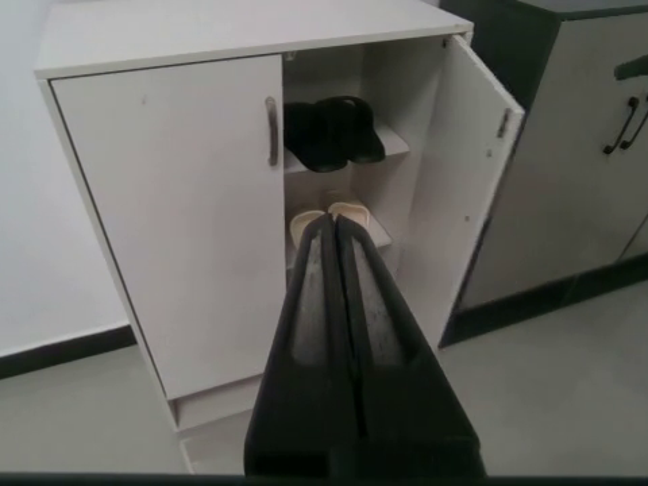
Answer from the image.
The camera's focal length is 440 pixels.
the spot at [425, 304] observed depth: 35.6 in
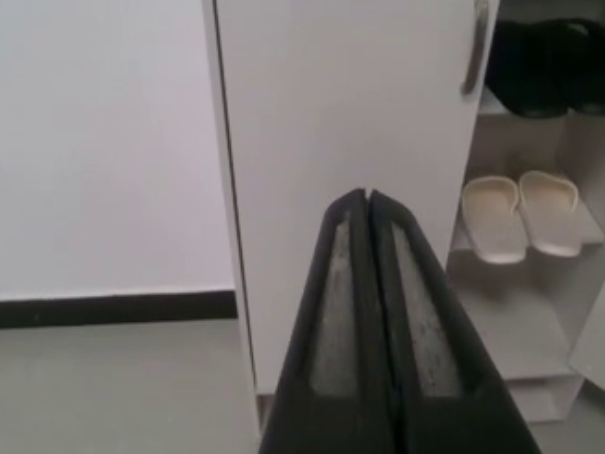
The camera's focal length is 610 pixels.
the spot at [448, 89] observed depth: 23.3 in
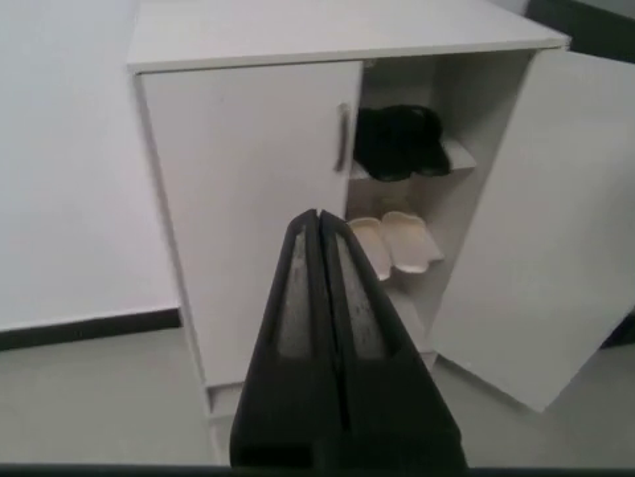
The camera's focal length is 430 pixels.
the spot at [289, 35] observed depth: 20.1 in
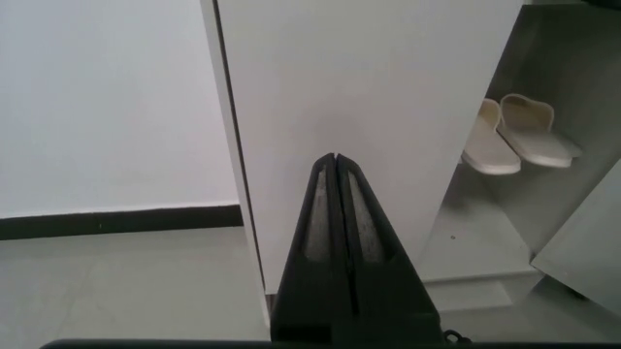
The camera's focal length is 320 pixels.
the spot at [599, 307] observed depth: 26.8 in
